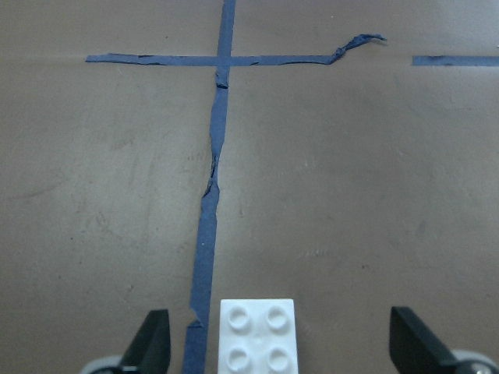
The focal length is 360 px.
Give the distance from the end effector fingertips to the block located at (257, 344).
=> Around 1.7 cm, I'd say.
